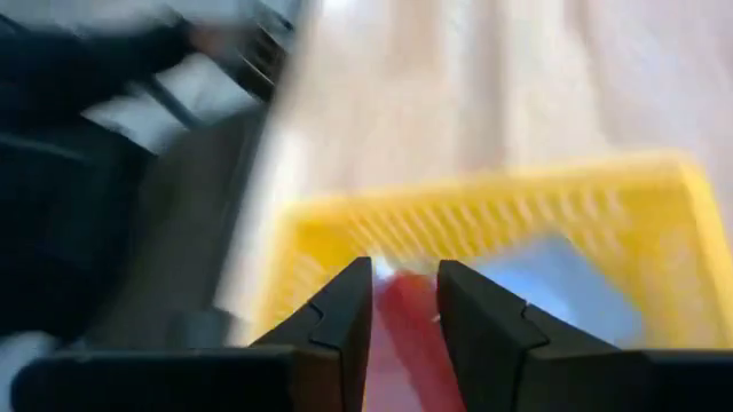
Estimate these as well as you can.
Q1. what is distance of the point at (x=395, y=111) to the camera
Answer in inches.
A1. 9.5 in

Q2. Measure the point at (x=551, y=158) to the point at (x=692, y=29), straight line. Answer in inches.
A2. 3.5 in

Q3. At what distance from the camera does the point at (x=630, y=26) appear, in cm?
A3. 18.8 cm

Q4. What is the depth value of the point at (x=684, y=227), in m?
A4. 0.102 m

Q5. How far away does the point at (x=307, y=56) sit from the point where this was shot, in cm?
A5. 32.1 cm

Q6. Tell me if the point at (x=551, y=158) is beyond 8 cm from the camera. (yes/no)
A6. yes

